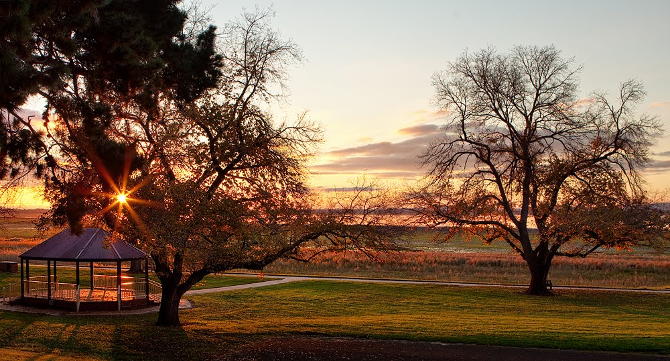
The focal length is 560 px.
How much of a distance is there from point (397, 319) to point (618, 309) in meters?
11.3

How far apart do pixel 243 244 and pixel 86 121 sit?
5.85 m

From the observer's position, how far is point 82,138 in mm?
13727

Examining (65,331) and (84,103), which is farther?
(65,331)

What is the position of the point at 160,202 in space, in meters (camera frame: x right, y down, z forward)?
(-5.02, 0.65, 16.23)

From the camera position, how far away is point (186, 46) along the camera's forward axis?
19.4 m

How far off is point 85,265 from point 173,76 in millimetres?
37702

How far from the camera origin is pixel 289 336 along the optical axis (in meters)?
18.5

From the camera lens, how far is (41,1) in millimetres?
11000

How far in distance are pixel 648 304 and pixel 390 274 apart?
21958 millimetres

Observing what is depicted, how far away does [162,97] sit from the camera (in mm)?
18938

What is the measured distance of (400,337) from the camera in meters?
18.1

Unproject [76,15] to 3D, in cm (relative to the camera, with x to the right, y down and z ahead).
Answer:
(-571, -364, 1243)

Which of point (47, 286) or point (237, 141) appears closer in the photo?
point (237, 141)

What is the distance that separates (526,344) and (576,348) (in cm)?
137

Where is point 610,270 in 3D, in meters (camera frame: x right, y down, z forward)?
(25.07, 8.15, 51.41)

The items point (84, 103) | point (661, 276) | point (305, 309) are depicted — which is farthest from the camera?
point (661, 276)

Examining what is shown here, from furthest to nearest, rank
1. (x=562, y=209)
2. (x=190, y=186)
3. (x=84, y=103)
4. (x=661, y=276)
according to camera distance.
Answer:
1. (x=661, y=276)
2. (x=562, y=209)
3. (x=190, y=186)
4. (x=84, y=103)

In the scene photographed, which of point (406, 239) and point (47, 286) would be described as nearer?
point (406, 239)

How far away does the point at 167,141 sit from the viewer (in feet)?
54.4

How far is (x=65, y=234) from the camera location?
90.0ft

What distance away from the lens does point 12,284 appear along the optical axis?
93.0 ft

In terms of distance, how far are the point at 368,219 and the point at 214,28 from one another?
9692mm
